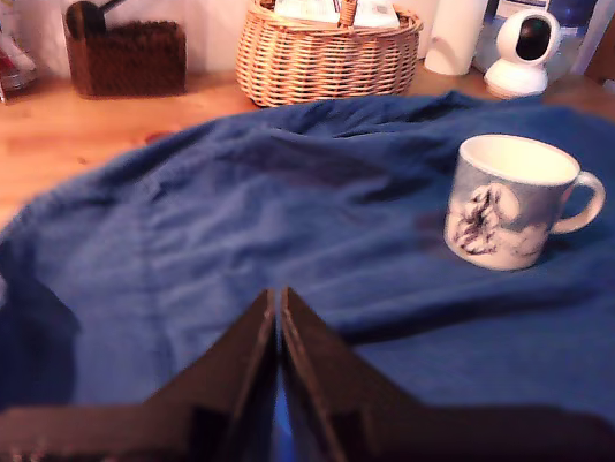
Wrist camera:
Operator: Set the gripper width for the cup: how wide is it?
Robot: 111 mm
